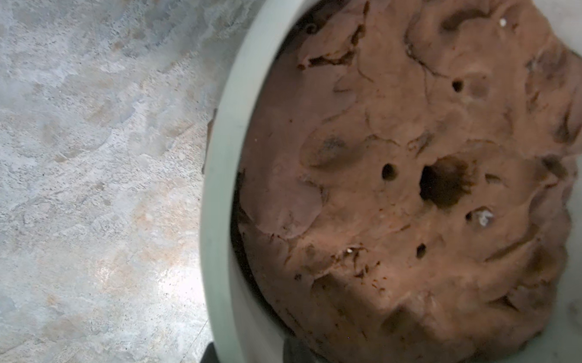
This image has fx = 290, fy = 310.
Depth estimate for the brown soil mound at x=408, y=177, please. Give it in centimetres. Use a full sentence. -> The estimated depth of the brown soil mound at x=408, y=177 from the camera is 12.7 centimetres.
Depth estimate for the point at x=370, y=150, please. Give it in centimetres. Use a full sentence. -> The estimated depth of the point at x=370, y=150 from the camera is 12.2 centimetres.
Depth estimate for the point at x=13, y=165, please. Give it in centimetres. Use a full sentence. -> The estimated depth of the point at x=13, y=165 from the camera is 19.7 centimetres.
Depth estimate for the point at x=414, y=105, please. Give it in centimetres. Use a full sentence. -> The estimated depth of the point at x=414, y=105 from the camera is 12.0 centimetres.
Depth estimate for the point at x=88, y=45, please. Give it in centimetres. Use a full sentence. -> The estimated depth of the point at x=88, y=45 from the camera is 19.8 centimetres.
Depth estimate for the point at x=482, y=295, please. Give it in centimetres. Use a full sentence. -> The estimated depth of the point at x=482, y=295 from the camera is 15.1 centimetres.
